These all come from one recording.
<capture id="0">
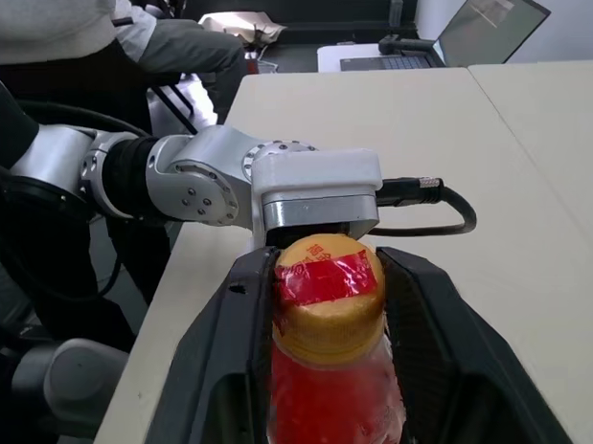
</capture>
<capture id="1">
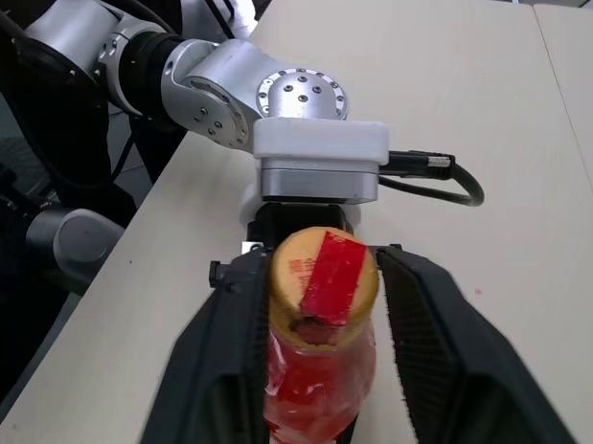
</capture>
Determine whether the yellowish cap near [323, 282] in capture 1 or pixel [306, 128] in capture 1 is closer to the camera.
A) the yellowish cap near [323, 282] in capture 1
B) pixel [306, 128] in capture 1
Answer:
A)
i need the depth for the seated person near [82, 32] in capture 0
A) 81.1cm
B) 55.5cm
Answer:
B)
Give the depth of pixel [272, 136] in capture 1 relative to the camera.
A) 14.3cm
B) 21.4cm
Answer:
A)
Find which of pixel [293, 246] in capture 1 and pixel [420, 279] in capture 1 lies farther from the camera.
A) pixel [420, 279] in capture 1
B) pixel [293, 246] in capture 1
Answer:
B)
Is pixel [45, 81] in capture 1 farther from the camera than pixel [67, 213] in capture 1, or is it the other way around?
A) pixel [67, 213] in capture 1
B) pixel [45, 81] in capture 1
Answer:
A)
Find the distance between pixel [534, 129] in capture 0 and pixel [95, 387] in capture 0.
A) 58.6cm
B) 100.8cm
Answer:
A)
